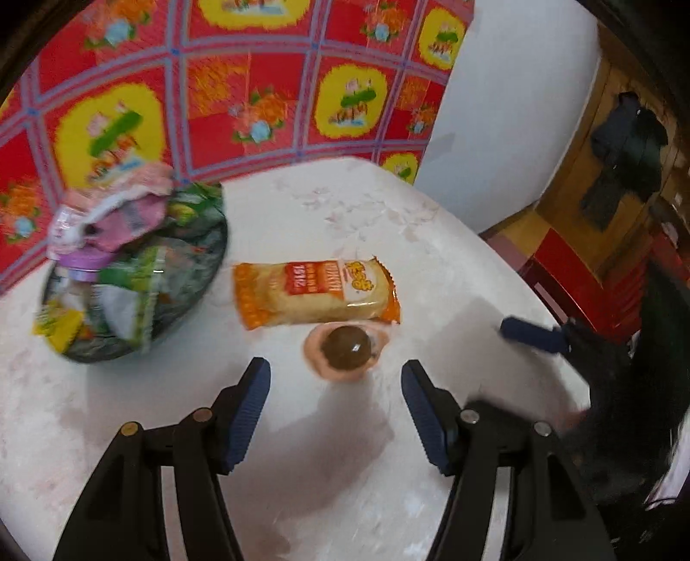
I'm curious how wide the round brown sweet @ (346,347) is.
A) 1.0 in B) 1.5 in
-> A) 1.0 in
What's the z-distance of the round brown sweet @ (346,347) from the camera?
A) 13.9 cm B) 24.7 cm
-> A) 13.9 cm
